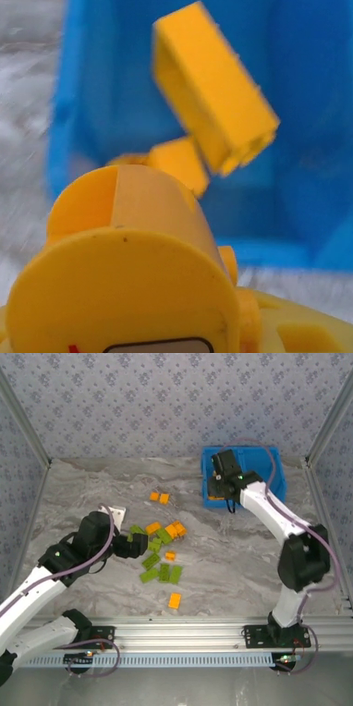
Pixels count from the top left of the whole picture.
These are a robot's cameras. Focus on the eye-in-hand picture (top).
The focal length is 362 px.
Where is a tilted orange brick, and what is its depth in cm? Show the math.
Pixel: (213, 89)
Edge pixels: (164, 17), (252, 158)
Size in pixels = √((252 − 164)² + (158 − 17)²) = 166 px
Physical size ≈ 10.7 cm
Depth = focal length × physical size / size in pixels = 362 × 10.7 / 166 = 23.3 cm
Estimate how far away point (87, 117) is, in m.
0.201
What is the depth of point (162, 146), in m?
0.257
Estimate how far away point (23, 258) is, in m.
0.262
